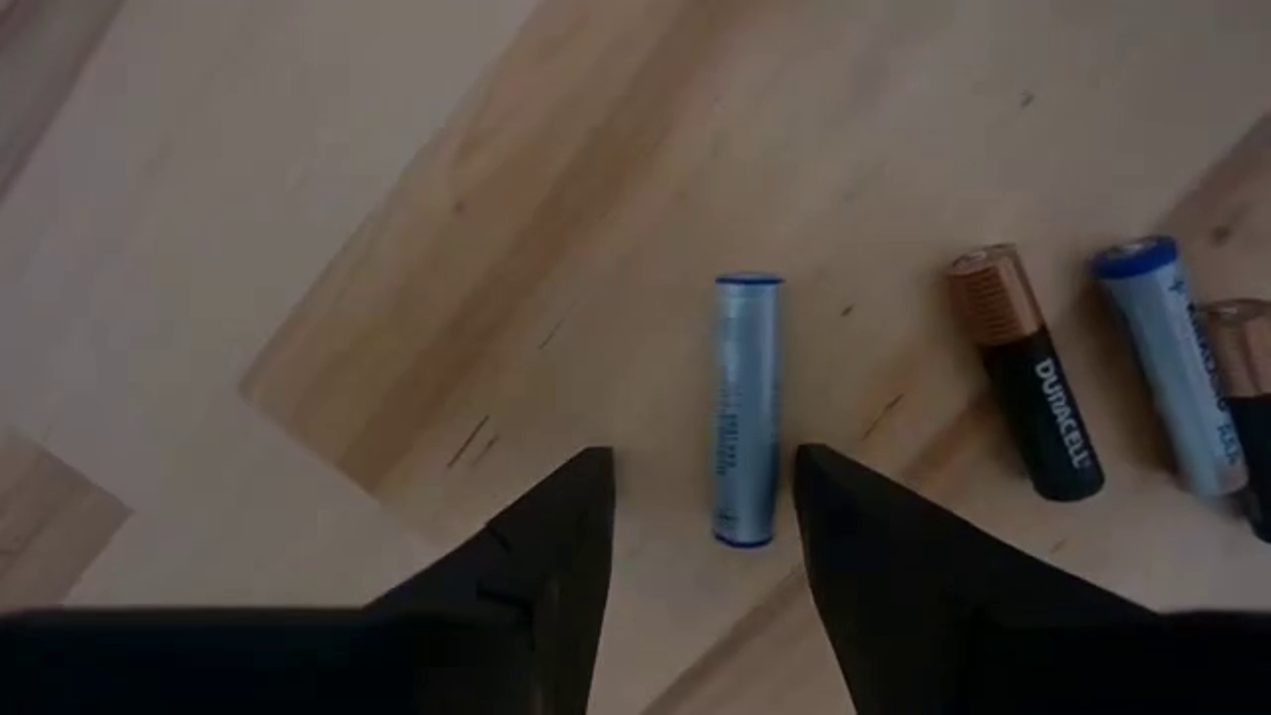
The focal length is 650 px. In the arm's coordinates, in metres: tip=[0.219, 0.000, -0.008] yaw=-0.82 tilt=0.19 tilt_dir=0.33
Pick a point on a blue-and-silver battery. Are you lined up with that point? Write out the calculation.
Blue-and-silver battery: pixel (749, 406)
Spot straight below the gripper: (699, 475)
Gap right in the image ≈ 0.007 m
Gap up in the image ≈ 0.013 m
Image right, in the arm's axes = (cos(yaw), sin(yaw)) = (cos(-0.82), sin(-0.82)) = (0.682, -0.731)
Image up, in the arm's axes = (-sin(yaw), cos(yaw)) = (0.731, 0.682)
Move = gap right × image right + gap up × image up = 0.007 × (0.682, -0.731) + 0.013 × (0.731, 0.682) = (0.014, 0.004) m
New position = tip + move = (0.219, 0.000) + (0.014, 0.004) = (0.233, 0.004) m
Distance to move = √(0.014² + 0.004²) = 0.015 m
Lined up (within 0.02 m)? 0.015 < 0.02, so yes
